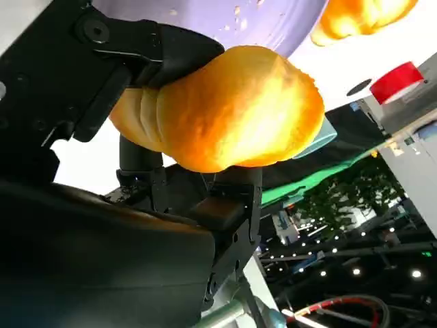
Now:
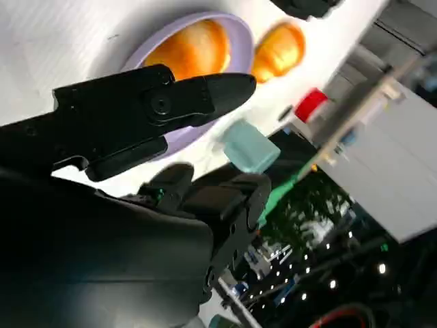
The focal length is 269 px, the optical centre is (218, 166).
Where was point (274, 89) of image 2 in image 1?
[353, 54]
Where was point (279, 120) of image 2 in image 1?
[349, 94]
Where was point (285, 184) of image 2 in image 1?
[333, 168]
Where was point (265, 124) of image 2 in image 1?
[328, 96]
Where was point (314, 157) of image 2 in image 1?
[378, 144]
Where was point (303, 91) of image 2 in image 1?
[392, 65]
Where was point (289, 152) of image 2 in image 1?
[350, 133]
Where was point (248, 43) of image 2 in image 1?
out of view
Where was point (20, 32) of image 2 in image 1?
out of view
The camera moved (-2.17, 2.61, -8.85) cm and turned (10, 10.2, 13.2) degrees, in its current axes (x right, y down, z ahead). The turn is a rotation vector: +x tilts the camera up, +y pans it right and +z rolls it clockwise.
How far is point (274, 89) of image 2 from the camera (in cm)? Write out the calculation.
Match in image 1: (353, 54)
Lens distortion: small
Corrected for the turn = (353, 54) rotated by (-10, -10.2, -13.2) degrees = (272, 91)
Shift in x = 272 − 274 = -2 px, too small to triangulate
Estimated depth ≈ 54.7 cm
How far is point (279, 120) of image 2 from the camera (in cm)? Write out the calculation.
Match in image 1: (349, 94)
Lens distortion: small
Corrected for the turn = (349, 94) rotated by (-10, -10.2, -13.2) degrees = (278, 125)
Shift in y = 125 − 120 = 5 px, too small to triangulate
Estimated depth ≈ 74.4 cm
